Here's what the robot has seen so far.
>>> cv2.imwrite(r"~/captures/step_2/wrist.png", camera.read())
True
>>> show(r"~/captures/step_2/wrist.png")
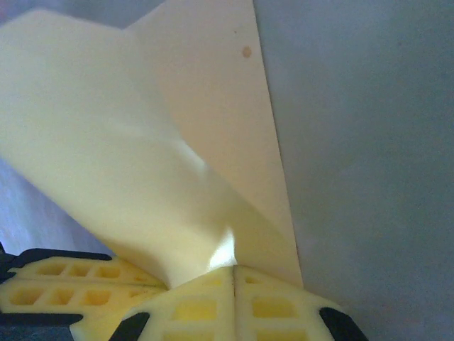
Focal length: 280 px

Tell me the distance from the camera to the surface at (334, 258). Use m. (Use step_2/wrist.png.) In camera coordinates, the surface at (334, 258) has a depth of 0.071 metres.
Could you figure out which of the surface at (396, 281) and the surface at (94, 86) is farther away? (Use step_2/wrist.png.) Comparing how far the surface at (396, 281) and the surface at (94, 86) are from the camera, the farther is the surface at (94, 86).
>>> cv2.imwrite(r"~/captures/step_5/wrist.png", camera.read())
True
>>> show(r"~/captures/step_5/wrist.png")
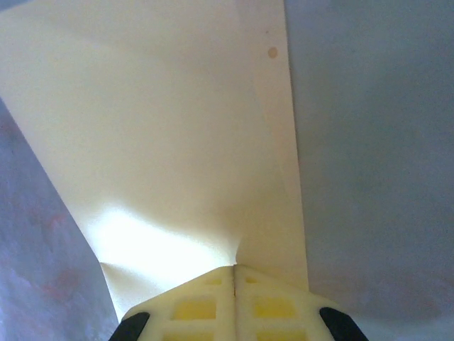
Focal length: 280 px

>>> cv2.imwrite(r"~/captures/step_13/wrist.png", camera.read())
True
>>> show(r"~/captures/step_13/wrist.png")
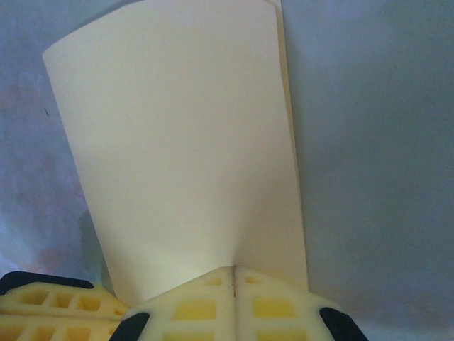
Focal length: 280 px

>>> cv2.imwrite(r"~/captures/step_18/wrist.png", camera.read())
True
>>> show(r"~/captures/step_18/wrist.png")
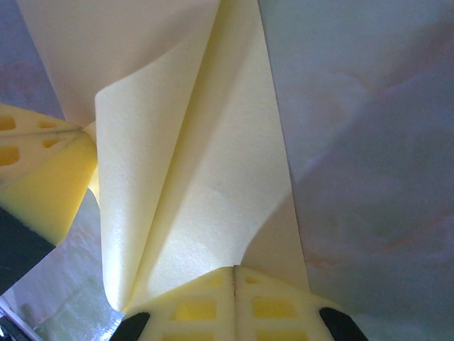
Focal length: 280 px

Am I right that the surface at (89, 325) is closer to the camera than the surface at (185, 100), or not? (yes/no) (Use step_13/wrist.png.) no
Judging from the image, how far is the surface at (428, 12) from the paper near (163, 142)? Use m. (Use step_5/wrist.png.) A string stretched from the surface at (428, 12) to the paper near (163, 142) would measure 0.081 metres.
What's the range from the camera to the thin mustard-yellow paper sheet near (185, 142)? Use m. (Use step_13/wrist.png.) The camera sees the thin mustard-yellow paper sheet near (185, 142) at a depth of 0.092 metres.
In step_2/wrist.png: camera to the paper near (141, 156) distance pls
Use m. The z-distance from the camera to the paper near (141, 156) is 0.102 metres.
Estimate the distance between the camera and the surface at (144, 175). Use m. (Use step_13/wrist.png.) As far as I can tell, the surface at (144, 175) is 0.106 metres from the camera.
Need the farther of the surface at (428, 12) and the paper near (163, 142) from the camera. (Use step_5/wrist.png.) Comparing the paper near (163, 142) and the surface at (428, 12), the more distant object is the paper near (163, 142).
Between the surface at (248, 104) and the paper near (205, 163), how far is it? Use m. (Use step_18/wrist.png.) A straight line from the paper near (205, 163) to the surface at (248, 104) would be 0.024 metres long.
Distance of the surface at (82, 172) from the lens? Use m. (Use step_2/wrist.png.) The z-distance from the camera to the surface at (82, 172) is 0.129 metres.
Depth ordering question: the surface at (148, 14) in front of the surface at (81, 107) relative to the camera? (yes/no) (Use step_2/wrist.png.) yes
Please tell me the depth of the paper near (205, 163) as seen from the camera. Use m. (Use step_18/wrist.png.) Measured from the camera, the paper near (205, 163) is 0.086 metres away.
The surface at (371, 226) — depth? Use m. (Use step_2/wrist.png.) The photo places the surface at (371, 226) at a depth of 0.063 metres.
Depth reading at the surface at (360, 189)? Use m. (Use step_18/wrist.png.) The depth of the surface at (360, 189) is 0.062 metres.
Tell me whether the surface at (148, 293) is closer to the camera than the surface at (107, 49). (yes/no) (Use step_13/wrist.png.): no
